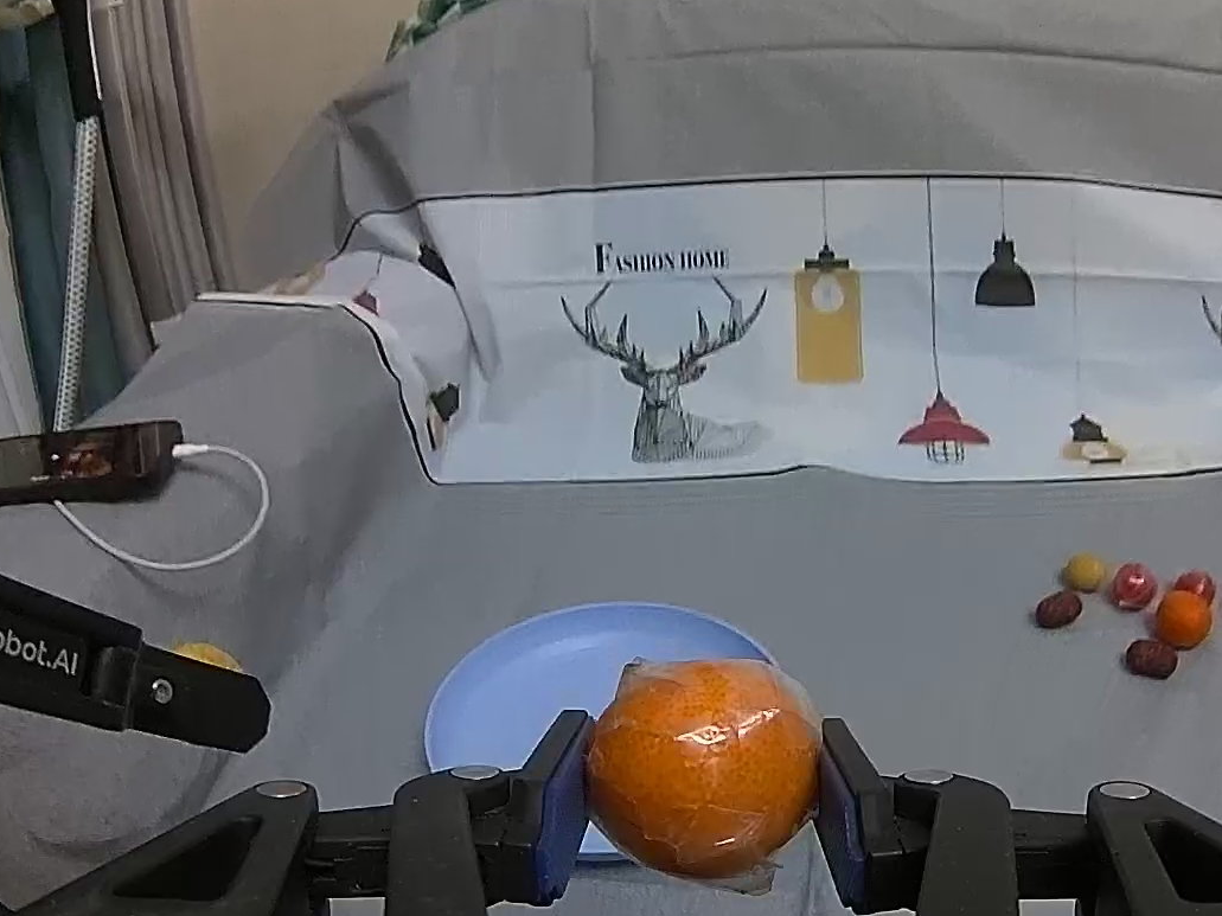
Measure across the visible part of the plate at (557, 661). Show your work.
Physical size ≈ 18.2 cm
Edge pixels: (425, 733), (708, 616)
Size in the image = √((708 − 425)² + (733 − 616)²) = 306 px
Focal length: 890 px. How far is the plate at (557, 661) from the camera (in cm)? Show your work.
Depth = focal length × physical size ÷ size in the image = 890 × 18.2 ÷ 306 = 52.9 cm
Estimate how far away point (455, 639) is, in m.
0.569
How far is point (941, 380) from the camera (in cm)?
78.3
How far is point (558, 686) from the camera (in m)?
0.514
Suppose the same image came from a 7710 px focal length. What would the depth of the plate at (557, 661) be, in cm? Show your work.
Depth = focal length × physical size ÷ size in the image = 7710 × 18.2 ÷ 306 = 458.6 cm
